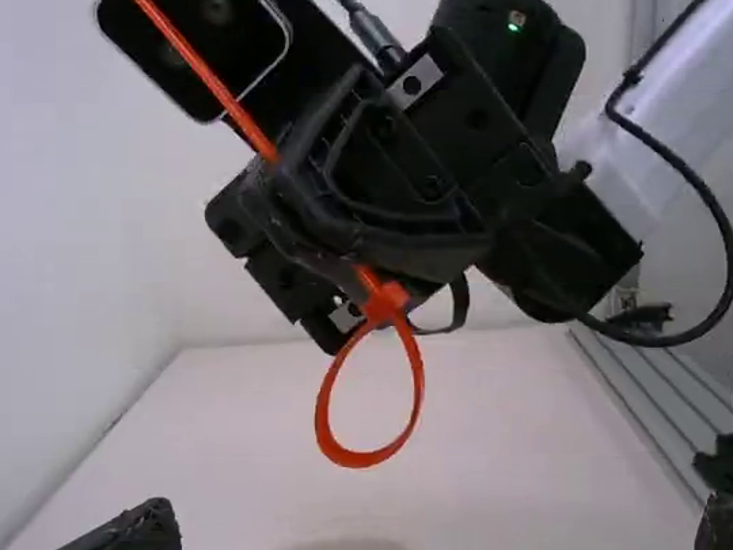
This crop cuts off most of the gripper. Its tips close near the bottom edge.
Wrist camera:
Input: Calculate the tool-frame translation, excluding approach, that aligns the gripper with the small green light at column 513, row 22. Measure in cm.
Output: Right by 3.2 centimetres and up by 9.2 centimetres.
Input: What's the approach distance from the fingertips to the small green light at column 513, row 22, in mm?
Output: 187 millimetres.
